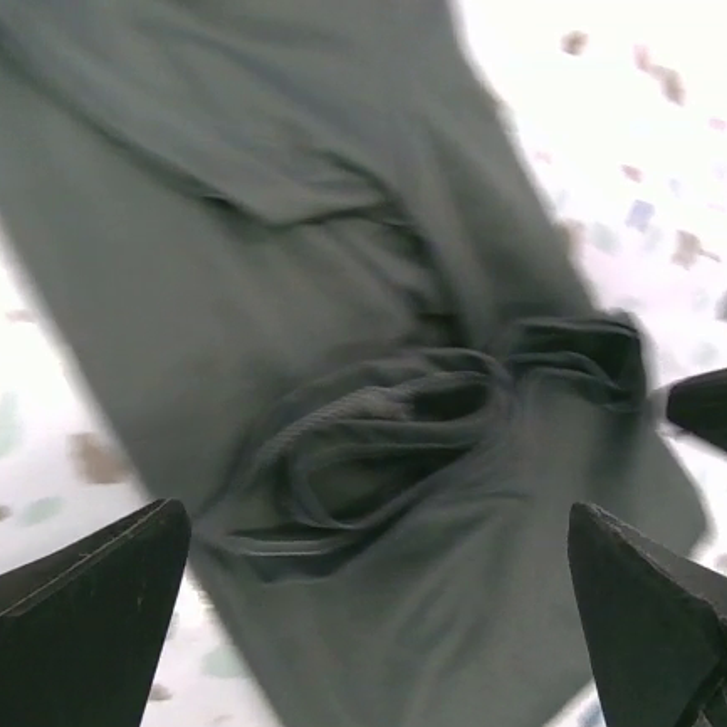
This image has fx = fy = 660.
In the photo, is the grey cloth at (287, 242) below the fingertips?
No.
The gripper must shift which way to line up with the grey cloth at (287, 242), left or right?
Left.
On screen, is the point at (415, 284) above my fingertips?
Yes.
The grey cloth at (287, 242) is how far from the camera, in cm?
About 24.7 centimeters.
